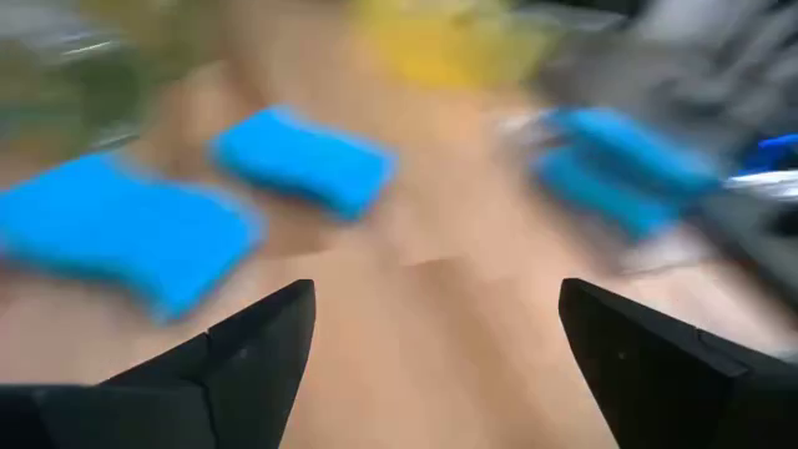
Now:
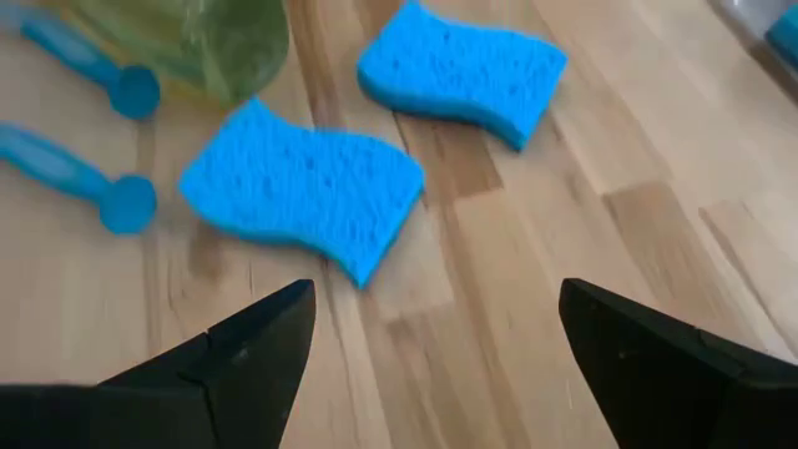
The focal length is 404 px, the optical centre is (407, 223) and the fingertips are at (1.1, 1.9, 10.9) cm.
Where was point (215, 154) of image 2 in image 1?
[36, 189]
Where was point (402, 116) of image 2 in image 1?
[248, 186]
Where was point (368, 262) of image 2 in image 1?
[183, 300]
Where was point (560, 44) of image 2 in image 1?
[396, 153]
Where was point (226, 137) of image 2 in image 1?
[56, 178]
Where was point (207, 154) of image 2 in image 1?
[27, 188]
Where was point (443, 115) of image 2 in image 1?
[286, 186]
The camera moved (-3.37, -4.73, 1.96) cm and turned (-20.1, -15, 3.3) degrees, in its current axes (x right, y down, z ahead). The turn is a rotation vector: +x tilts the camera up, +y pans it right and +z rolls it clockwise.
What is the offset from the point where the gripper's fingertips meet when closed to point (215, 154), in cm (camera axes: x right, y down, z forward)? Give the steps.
Match in image 1: (36, 189)
Lens distortion: small
Corrected for the turn = (36, 189) rotated by (20.1, 15, -3.3) degrees = (172, 73)
Disparity in y = 73 - 154 = -81 px
Pixels from centre = 73 - 223 = -150 px
Depth = (focal length · move down - pixels from centre · move ahead) / disparity = (404 · (-4.73) - (-150) · 1.96) / (-81) = (-1910.92 - (-294)) / (-81) = -1616.92 / (-81) = 20.0 cm
Right of the camera = (x - centre x) · depth / focal length = (215 - 407) · 20.0 / 404 = -9.5 cm
Down from the camera = (y - centre y) · depth / focal length = (154 - 223) · 20.0 / 404 = -3.4 cm
Offset = (right, down, depth) - fingertips = (-9.5, -3.4, 20.0) - (1.1, 1.9, 10.9) = (-10.6, -5.3, 9.1) cm
Is that point where the fingertips would close? no
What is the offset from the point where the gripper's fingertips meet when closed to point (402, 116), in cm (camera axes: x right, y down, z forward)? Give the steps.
Match in image 1: (248, 186)
Lens distortion: small
Corrected for the turn = (248, 186) rotated by (20.1, 15, -3.3) degrees = (347, 46)
Disparity in y = 46 - 116 = -70 px
Pixels from centre = 46 - 223 = -177 px
Depth = (focal length · move down - pixels from centre · move ahead) / disparity = (404 · (-4.73) - (-177) · 1.96) / (-70) = (-1910.92 - (-346.92)) / (-70) = -1564 / (-70) = 22.3 cm
Right of the camera = (x - centre x) · depth / focal length = (402 - 407) · 22.3 / 404 = -0.3 cm
Down from the camera = (y - centre y) · depth / focal length = (116 - 223) · 22.3 / 404 = -5.9 cm
Offset = (right, down, depth) - fingertips = (-0.3, -5.9, 22.3) - (1.1, 1.9, 10.9) = (-1.4, -7.8, 11.4) cm
Is that point where the fingertips would close? no
